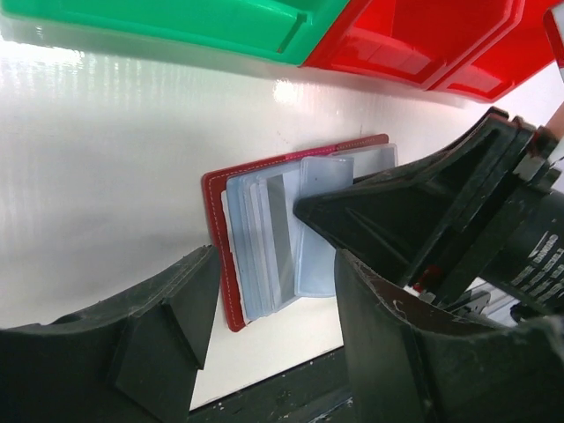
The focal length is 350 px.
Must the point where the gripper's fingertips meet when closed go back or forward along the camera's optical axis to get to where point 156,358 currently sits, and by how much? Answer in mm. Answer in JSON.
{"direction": "back", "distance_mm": 70}

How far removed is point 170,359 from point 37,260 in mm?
101

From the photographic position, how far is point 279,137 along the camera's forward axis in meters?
0.22

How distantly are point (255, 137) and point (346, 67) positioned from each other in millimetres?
65

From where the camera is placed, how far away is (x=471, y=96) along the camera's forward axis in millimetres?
293

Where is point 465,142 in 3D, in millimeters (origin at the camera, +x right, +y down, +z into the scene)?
(79, -32, 150)

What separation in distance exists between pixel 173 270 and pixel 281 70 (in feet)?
0.47

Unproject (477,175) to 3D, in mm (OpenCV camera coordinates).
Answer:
(83, -17, 148)

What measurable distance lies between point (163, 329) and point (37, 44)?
4.96 inches

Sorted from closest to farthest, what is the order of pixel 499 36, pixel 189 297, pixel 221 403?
pixel 189 297 → pixel 499 36 → pixel 221 403

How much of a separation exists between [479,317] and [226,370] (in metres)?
0.42

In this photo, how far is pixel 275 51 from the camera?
160 mm

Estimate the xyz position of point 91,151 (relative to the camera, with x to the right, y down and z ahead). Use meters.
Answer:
(-0.087, -0.029, 0.153)

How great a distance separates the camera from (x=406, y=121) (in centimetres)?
29.4

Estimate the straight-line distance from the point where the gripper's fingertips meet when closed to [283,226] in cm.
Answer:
7.0

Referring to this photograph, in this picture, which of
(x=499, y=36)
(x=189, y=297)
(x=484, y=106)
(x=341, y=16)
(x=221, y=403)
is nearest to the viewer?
(x=189, y=297)

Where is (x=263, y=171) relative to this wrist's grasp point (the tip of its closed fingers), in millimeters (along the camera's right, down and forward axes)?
(-9, -42, 55)

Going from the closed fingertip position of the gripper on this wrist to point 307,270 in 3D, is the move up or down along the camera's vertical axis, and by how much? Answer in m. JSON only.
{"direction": "down", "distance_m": 0.022}

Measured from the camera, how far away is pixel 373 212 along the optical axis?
192 mm

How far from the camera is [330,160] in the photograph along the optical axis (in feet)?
0.73

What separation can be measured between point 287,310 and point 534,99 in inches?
18.18

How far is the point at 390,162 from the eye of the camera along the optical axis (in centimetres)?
26.3

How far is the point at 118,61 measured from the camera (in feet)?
0.50

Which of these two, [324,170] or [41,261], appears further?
[324,170]

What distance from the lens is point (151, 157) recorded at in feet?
0.56

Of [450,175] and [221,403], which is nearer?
[450,175]

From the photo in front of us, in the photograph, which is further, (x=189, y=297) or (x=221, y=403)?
(x=221, y=403)
